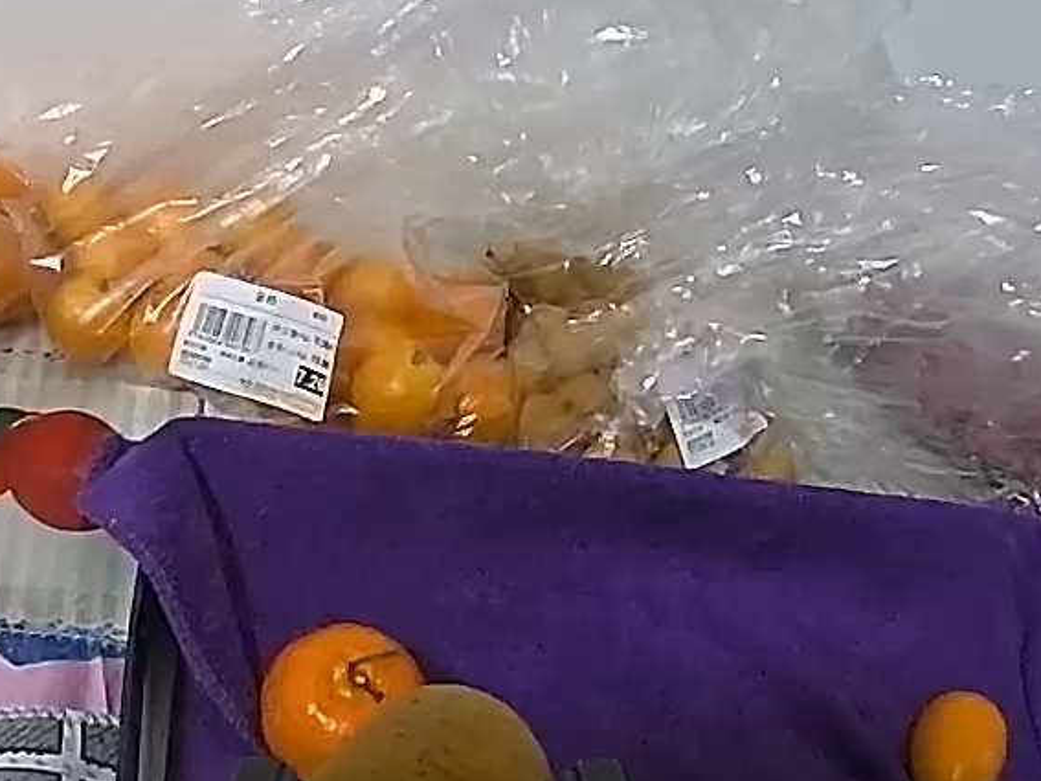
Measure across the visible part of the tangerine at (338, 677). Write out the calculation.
Actual size ≈ 4.0 cm
Edge pixels: (259, 739), (390, 638)
Apparent size = √((390 − 259)² + (739 − 638)²) = 165 px
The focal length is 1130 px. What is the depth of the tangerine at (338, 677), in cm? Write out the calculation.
Distance from the camera = focal length × actual size ÷ apparent size = 1130 × 4.0 ÷ 165 = 27.4 cm
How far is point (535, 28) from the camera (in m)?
0.34
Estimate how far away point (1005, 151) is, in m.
0.31
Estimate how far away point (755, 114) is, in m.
0.35
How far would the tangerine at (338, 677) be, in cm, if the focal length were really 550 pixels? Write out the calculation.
Distance from the camera = focal length × actual size ÷ apparent size = 550 × 4.0 ÷ 165 = 13.3 cm
